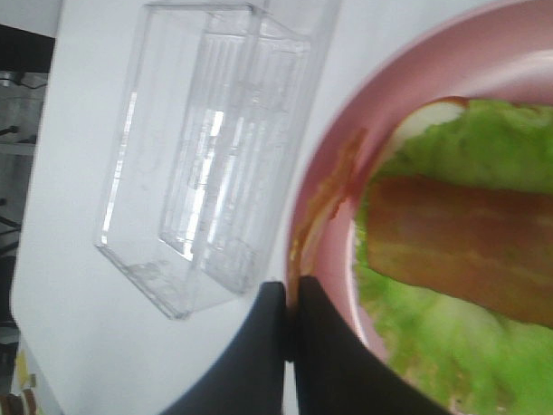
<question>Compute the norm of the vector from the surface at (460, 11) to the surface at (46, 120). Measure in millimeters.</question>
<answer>523 millimeters</answer>
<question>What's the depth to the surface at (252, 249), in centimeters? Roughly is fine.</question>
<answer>30 centimeters</answer>
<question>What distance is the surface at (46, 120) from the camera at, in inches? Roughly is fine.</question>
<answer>23 inches</answer>
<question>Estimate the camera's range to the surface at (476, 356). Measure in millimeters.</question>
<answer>168 millimeters</answer>
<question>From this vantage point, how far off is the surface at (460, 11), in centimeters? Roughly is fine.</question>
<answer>21 centimeters</answer>
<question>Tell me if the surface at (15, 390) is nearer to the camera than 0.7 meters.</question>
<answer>No</answer>
